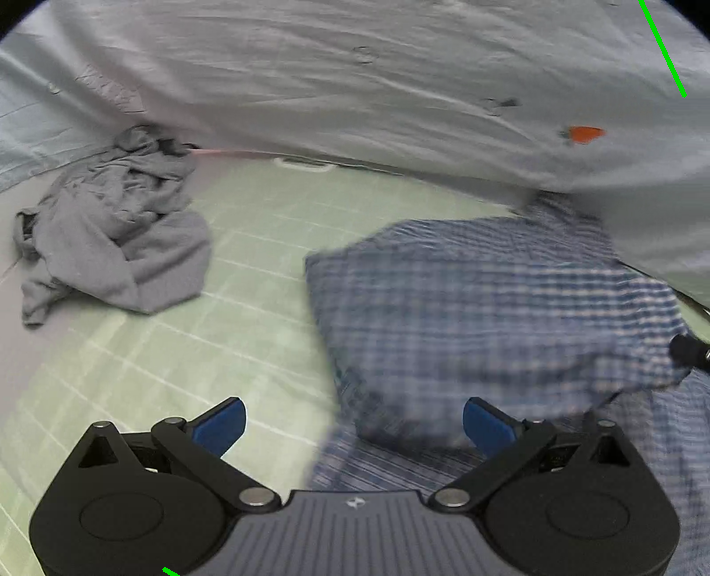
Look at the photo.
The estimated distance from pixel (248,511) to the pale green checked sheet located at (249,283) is 9.9 inches.
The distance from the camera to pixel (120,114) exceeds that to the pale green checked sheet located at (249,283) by 2.5 inches.
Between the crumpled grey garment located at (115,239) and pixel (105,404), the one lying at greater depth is the crumpled grey garment located at (115,239).
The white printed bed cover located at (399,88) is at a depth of 14.1 inches.
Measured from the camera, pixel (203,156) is 17.8 inches away.
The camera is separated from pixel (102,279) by 9.5 inches.
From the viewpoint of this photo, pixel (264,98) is 15.1 inches away.
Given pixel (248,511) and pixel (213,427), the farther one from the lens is pixel (213,427).
